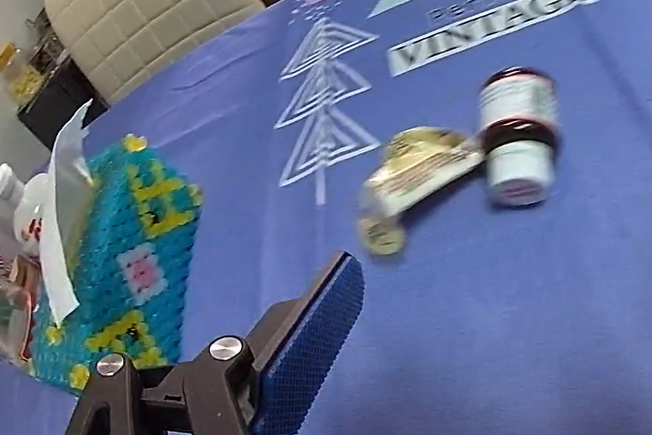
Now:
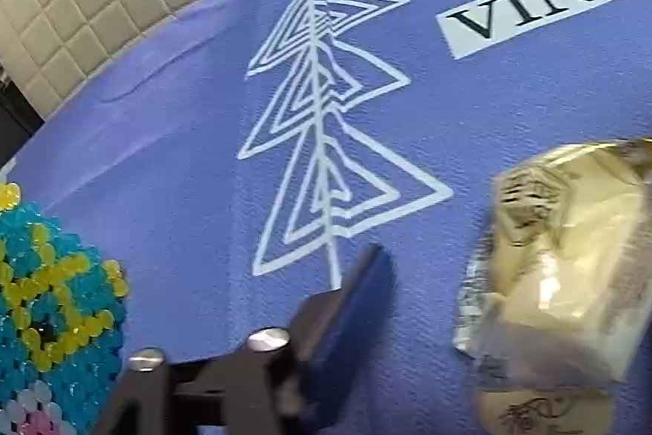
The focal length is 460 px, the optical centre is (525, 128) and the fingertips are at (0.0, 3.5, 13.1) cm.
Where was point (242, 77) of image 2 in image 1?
[277, 80]
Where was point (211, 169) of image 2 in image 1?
[257, 134]
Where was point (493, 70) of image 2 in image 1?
[410, 84]
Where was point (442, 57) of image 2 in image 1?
[386, 75]
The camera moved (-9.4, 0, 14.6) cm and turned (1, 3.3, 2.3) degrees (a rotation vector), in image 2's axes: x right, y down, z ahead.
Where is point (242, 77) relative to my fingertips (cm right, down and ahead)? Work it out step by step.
Same point in image 1: (277, 80)
Lens distortion: too large to triangulate
Depth by eye: about 22.4 cm
Right of the camera: about -16.0 cm
Down from the camera: about -2.9 cm
Offset = (right, down, depth) - fingertips = (-16.0, -2.9, 22.4) - (0.0, 3.5, 13.1) = (-16.0, -6.4, 9.3) cm
Between the fingers? no
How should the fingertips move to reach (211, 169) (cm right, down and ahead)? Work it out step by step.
Same point in image 1: (257, 134)
Lens distortion: too large to triangulate
Depth by eye: about 18.4 cm
Right of the camera: about -15.1 cm
Down from the camera: about 1.9 cm
Offset = (right, down, depth) - fingertips = (-15.1, 1.9, 18.4) - (0.0, 3.5, 13.1) = (-15.1, -1.6, 5.3) cm
Between the fingers? no
